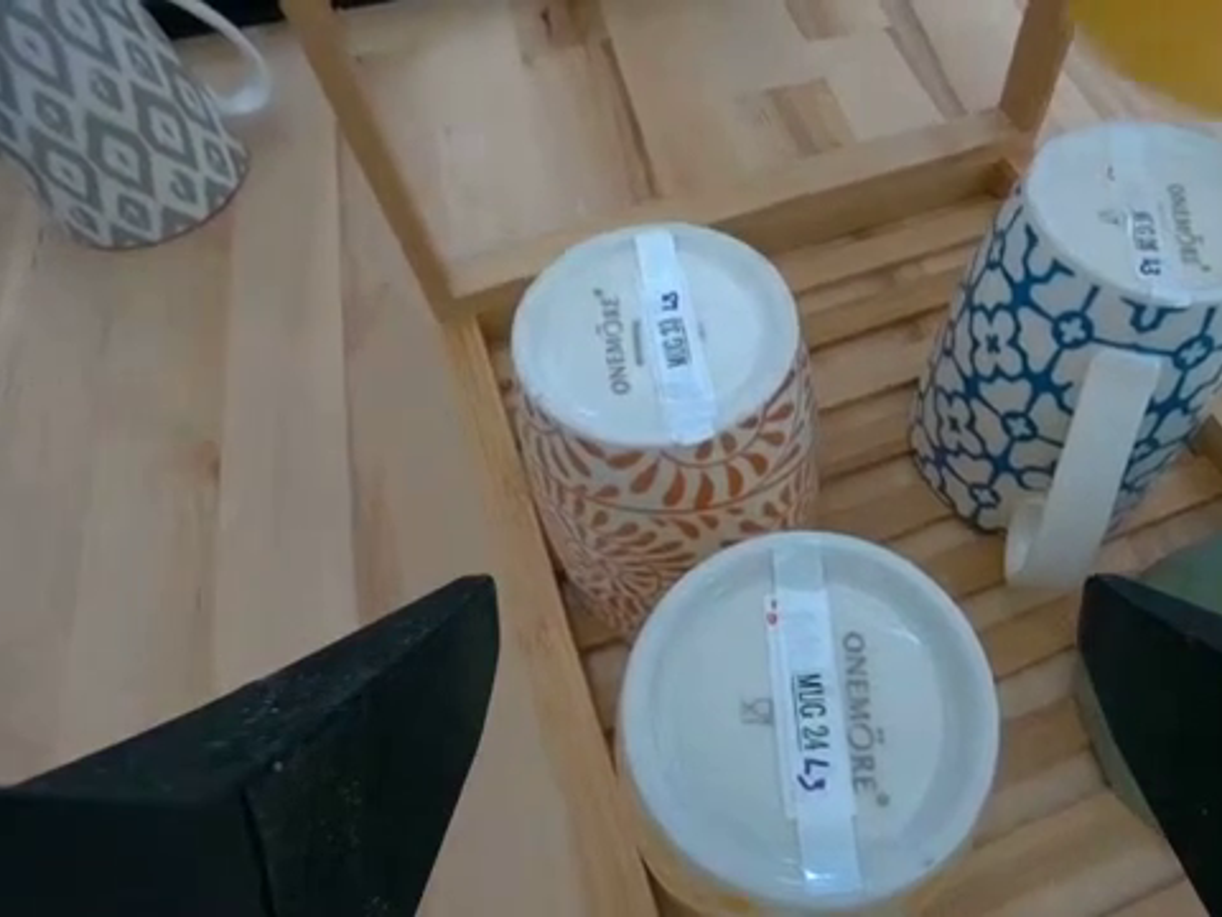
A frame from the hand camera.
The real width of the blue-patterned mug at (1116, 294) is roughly 72 mm.
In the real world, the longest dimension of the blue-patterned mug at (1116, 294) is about 124 mm.
